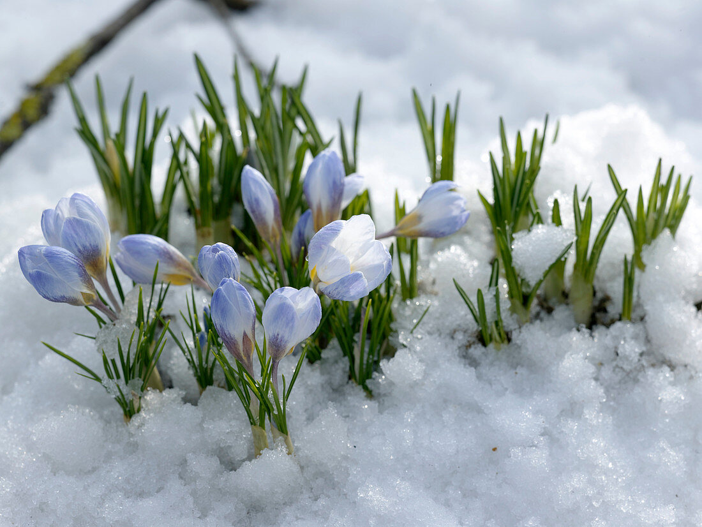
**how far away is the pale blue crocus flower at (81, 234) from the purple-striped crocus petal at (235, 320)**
Somewhere around 0.075 m.

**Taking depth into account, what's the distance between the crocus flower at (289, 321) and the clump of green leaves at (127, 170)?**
Close to 0.184 m.

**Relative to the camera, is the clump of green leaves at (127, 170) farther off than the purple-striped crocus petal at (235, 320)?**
Yes.

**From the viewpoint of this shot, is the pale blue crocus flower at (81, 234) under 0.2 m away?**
No.

